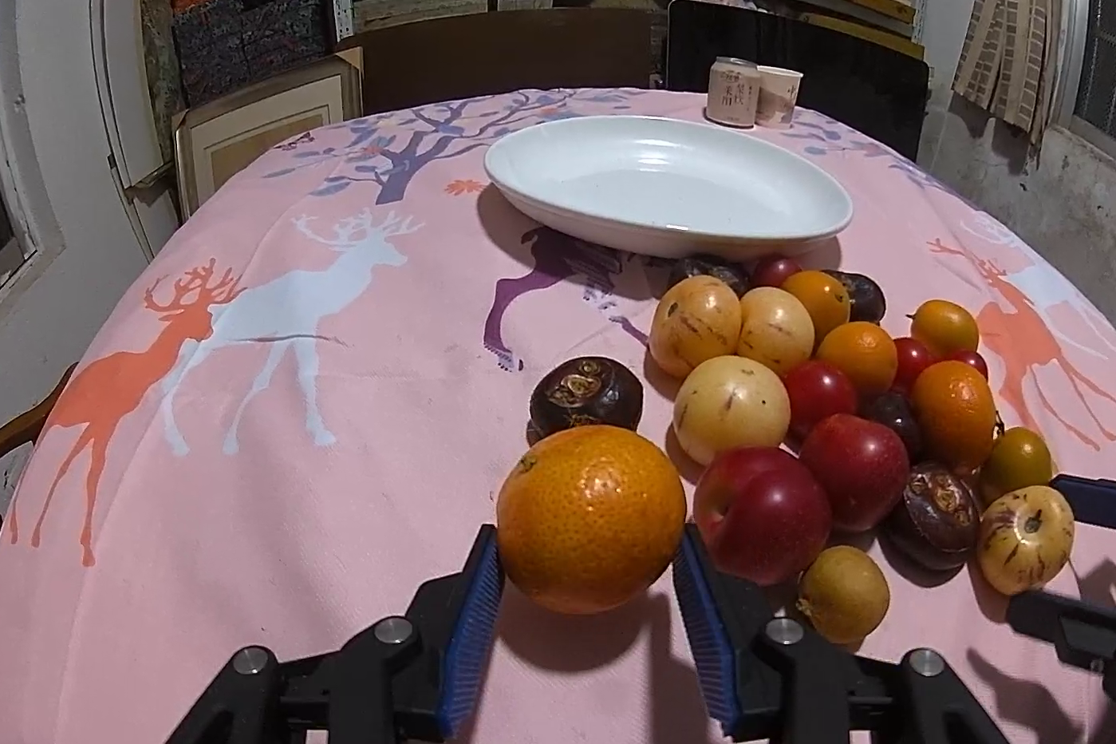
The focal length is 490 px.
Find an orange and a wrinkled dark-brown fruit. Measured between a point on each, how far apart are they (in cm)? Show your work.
Orange: at (592, 509), depth ≈ 9.9 cm
Wrinkled dark-brown fruit: at (587, 390), depth ≈ 16.6 cm
Offset across the image ≈ 2.8 cm
Depth offset = 16.6 - 9.9 = 6.7 cm
Total distance = √(offset across the image² + depth offset²) = √(2.8² + 6.7²) = 7.3 cm
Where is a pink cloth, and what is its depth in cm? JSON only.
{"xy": [335, 451], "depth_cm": 16.6}
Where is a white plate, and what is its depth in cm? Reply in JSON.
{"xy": [672, 188], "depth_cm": 33.3}
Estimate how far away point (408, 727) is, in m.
0.061
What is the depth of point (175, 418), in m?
0.171
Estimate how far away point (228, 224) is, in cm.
31.4
